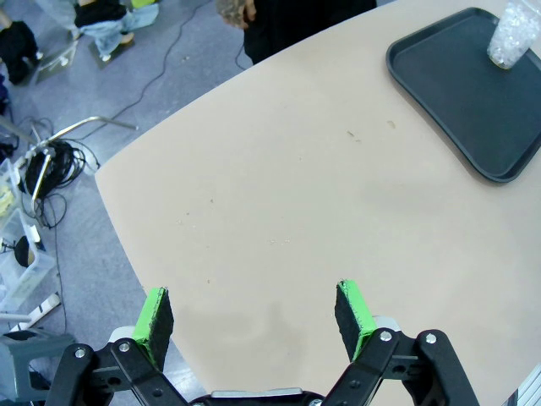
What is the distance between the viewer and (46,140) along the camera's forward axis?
59.70 inches

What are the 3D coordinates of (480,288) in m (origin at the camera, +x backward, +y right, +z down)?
(-0.297, 0.260, 0.094)

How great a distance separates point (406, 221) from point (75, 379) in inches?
13.59

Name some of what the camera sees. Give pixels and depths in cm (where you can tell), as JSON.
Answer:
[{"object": "tray", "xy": [456, 93], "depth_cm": 36.1}, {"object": "cup", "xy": [513, 38]}]

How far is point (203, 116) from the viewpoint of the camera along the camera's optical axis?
15.93 inches

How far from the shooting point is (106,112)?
1603 millimetres

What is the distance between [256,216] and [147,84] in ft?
5.248

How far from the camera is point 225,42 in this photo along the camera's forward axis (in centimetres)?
160.7

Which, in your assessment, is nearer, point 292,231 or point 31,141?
point 292,231

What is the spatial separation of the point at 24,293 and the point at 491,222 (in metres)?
2.171

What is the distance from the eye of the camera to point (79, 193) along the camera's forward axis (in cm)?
153.8

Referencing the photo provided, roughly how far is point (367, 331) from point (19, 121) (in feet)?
8.647

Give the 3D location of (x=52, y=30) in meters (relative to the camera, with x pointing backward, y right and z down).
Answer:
(-2.025, -1.982, -1.681)

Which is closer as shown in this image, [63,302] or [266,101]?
[266,101]

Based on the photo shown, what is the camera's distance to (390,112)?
369mm

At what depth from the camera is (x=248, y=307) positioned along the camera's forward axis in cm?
33.3

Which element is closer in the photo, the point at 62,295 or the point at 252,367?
the point at 252,367

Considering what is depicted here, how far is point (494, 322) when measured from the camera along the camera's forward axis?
281mm
